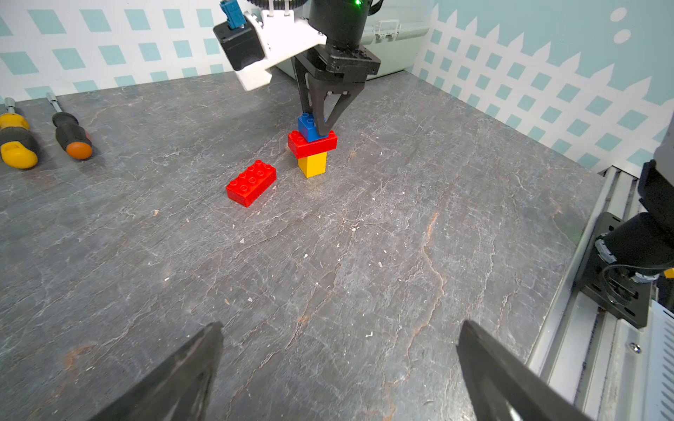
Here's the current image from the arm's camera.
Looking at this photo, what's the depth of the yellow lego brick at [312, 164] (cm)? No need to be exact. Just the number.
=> 34
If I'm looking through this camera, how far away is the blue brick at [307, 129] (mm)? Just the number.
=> 304
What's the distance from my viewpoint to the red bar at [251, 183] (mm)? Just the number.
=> 306
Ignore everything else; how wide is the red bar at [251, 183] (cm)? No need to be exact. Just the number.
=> 4
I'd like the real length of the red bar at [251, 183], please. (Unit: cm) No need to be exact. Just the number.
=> 7
